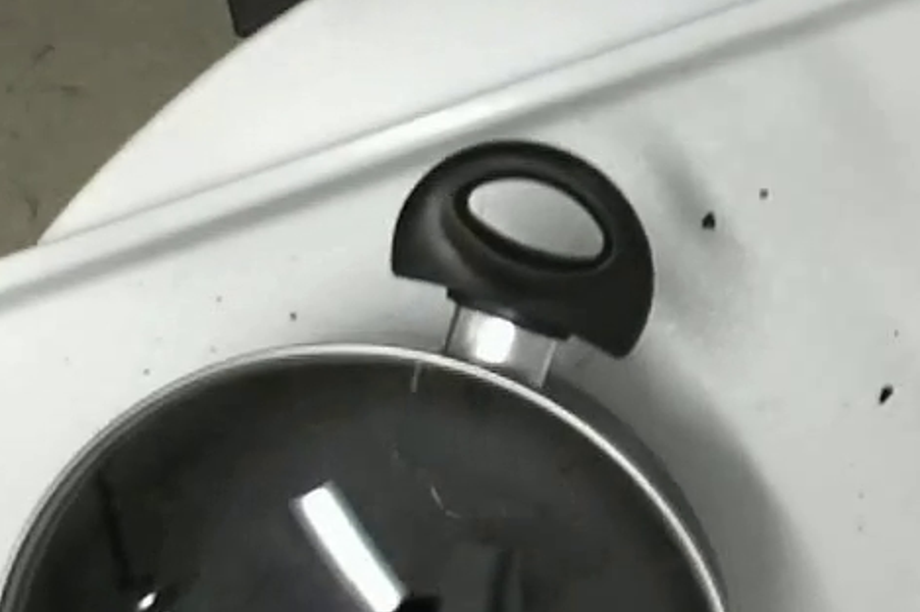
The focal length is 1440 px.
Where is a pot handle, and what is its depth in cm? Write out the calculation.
Position in the image: (577, 299)
Endpoints: (411, 192), (653, 277)
Span in the image = √((653 − 411)² + (277 − 192)²) = 256 px
True span ≈ 7.7 cm
Distance = focal length × true span ÷ span in the image = 1440 × 7.7 ÷ 256 = 43.3 cm
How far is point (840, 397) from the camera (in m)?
0.54
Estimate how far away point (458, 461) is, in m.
0.55
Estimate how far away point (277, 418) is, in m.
0.53
